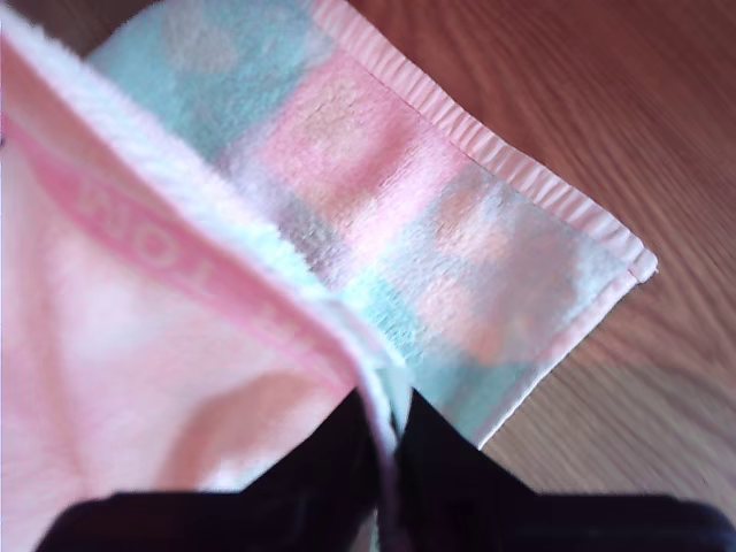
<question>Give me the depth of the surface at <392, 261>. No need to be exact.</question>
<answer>202mm</answer>
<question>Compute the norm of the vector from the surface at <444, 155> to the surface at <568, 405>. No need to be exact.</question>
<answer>107mm</answer>
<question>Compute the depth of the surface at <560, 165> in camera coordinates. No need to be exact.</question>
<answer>208mm</answer>
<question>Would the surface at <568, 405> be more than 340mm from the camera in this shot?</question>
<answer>no</answer>
